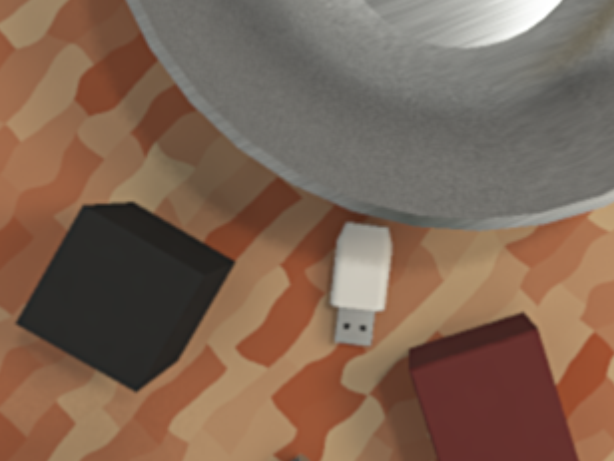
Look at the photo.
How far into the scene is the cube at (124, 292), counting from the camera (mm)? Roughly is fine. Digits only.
226

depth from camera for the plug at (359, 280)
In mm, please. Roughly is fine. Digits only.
247

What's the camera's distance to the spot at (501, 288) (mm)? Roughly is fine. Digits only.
250

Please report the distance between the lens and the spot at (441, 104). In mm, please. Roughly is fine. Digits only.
238

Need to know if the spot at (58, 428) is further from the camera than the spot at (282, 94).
yep

